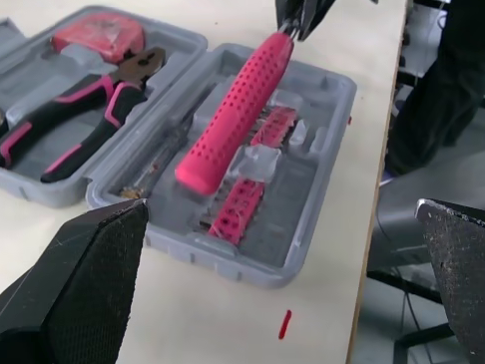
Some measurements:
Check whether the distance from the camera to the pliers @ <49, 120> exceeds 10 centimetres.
yes
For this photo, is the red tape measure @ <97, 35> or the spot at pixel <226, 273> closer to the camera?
spot at pixel <226, 273>
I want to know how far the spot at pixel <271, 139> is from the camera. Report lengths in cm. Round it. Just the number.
25
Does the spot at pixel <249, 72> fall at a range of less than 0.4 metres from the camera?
yes
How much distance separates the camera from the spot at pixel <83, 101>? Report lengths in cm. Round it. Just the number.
26
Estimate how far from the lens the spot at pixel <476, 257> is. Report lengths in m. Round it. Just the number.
0.08
